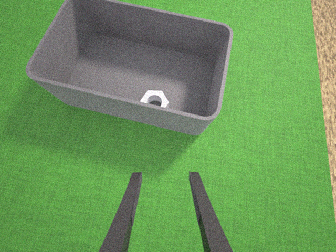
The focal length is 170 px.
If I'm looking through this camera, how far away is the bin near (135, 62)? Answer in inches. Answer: 10 in.
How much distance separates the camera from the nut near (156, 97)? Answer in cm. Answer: 22 cm.
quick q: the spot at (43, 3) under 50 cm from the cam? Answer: Yes.
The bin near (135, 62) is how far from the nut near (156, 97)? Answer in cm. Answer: 7 cm.
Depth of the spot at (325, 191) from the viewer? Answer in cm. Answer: 21 cm.
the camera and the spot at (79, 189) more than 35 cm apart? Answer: No.
